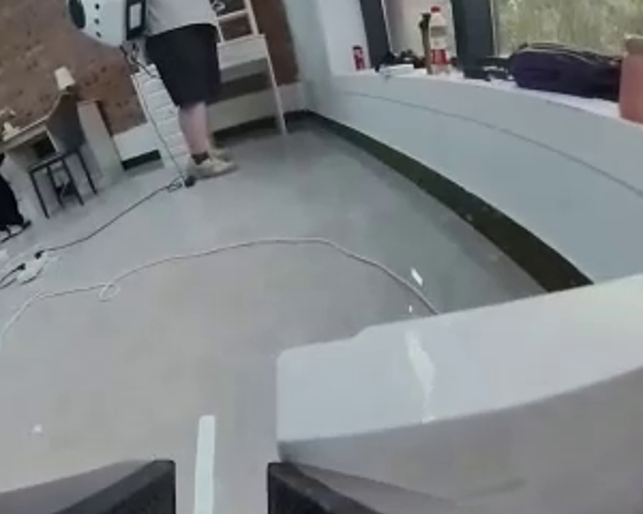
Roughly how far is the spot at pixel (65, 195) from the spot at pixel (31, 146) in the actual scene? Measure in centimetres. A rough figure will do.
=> 59cm
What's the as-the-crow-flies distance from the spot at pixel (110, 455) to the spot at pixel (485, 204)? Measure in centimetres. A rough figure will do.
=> Around 106cm, point to point.
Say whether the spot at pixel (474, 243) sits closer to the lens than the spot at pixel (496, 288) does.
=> No
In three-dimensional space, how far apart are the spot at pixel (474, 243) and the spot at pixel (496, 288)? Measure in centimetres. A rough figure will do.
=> Just about 19cm.
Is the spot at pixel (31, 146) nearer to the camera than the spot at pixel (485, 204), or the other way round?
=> The spot at pixel (485, 204), I think.
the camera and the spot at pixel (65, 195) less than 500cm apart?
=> Yes
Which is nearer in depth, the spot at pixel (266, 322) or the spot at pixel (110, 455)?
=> It looks like the spot at pixel (110, 455) is nearer.
